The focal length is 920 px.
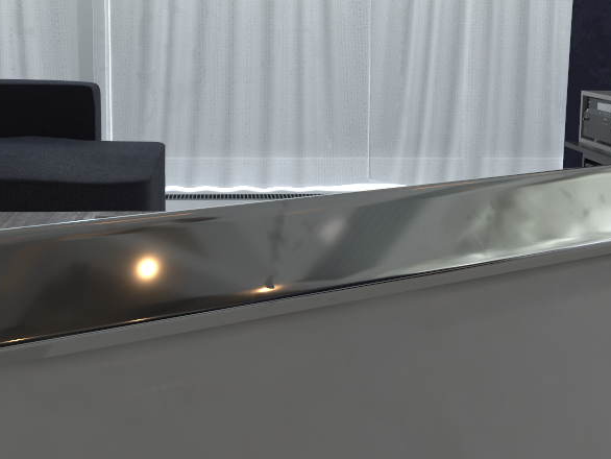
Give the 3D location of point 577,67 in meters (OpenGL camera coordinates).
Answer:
(1.21, 0.72, -4.05)

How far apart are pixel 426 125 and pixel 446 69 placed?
264mm

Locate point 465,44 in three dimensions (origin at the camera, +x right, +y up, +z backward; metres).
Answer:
(0.70, 0.81, -3.99)

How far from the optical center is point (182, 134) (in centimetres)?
399

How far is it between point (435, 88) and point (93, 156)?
176 centimetres

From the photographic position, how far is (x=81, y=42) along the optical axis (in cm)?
400

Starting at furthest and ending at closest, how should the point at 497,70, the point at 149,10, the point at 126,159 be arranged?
the point at 497,70 → the point at 149,10 → the point at 126,159

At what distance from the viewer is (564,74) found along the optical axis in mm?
4093

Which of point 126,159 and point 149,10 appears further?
point 149,10

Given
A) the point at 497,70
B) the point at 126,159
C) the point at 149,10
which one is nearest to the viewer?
the point at 126,159

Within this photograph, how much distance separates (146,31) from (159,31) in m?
0.09

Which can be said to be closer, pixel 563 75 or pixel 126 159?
pixel 126 159

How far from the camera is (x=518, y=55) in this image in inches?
157

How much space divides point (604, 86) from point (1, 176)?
2.69 meters

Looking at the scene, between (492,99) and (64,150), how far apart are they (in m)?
2.00

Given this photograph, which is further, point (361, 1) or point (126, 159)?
point (361, 1)

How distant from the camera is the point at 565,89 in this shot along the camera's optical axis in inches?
162

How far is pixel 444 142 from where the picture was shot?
406 cm

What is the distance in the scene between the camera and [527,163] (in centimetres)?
416

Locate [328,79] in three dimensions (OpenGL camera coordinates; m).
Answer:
(0.10, 0.65, -3.94)

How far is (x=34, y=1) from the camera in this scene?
3.86m

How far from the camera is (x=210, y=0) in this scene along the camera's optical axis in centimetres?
384

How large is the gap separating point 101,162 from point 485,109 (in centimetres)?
189
